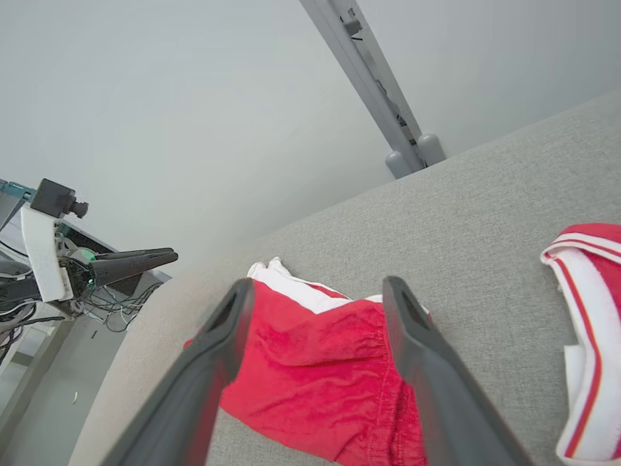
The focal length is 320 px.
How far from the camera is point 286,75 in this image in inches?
23.43

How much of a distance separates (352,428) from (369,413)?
0.61 inches

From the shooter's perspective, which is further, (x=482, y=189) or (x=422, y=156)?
(x=422, y=156)

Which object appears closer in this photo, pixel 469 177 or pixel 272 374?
pixel 272 374

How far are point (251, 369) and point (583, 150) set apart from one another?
0.368 m

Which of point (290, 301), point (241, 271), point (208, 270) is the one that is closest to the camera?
point (290, 301)

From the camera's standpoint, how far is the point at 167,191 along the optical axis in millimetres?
868

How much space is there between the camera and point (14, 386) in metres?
1.819

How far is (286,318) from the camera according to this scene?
31.2 centimetres

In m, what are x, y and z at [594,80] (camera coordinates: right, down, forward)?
(0.471, -0.254, 0.522)

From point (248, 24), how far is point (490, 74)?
41.4 centimetres

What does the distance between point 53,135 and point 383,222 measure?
83.3 cm

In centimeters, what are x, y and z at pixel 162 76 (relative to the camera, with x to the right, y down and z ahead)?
(-28.2, -29.8, 62.9)

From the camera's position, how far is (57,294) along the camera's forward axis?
0.980 feet

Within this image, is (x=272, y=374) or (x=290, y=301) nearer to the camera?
(x=272, y=374)

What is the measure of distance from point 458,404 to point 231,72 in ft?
2.162

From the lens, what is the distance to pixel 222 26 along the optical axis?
55.0cm

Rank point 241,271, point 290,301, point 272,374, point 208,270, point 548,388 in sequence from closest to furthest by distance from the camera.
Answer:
point 548,388, point 272,374, point 290,301, point 241,271, point 208,270

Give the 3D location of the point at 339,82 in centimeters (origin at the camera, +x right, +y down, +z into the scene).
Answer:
(5.2, -27.0, 59.2)

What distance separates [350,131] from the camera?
65.9 centimetres

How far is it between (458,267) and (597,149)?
0.520 ft

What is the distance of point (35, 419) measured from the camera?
5.497ft

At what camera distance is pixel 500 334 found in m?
0.217
